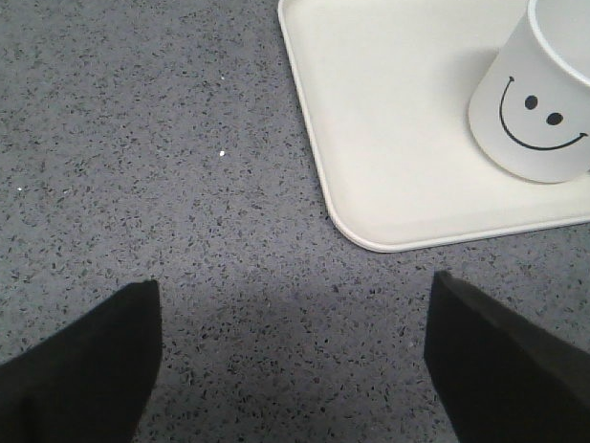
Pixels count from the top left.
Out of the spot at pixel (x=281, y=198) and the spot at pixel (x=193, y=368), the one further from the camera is the spot at pixel (x=281, y=198).
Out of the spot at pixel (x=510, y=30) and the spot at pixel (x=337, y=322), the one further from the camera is the spot at pixel (x=510, y=30).
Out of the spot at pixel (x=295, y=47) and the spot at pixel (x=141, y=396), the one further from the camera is the spot at pixel (x=295, y=47).
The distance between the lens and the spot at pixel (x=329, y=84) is 31.7 cm.
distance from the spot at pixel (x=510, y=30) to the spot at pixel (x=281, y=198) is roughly 23.3 cm
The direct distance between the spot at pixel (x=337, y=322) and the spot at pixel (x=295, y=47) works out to 19.4 cm.
